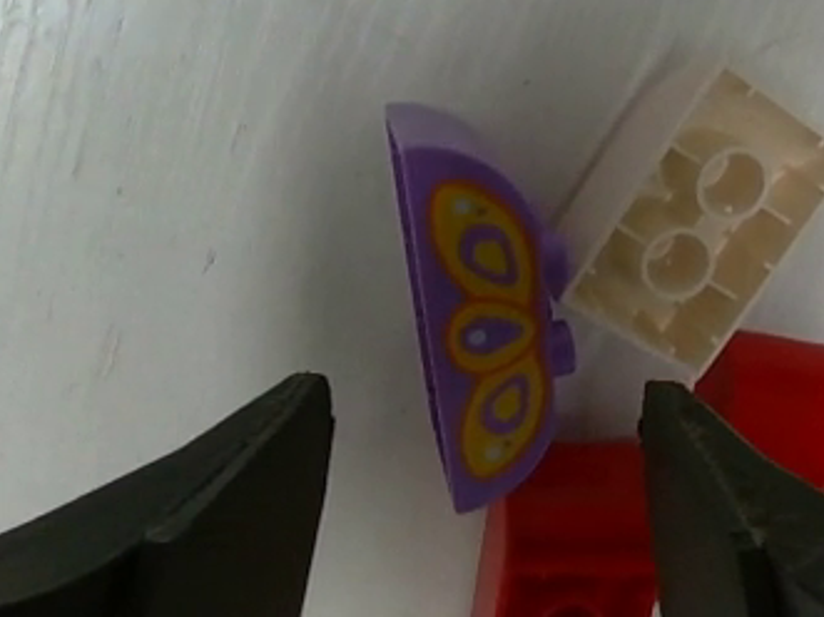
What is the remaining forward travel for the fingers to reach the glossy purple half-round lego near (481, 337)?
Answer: 0.3 inches
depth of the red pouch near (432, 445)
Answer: no red pouch in this image
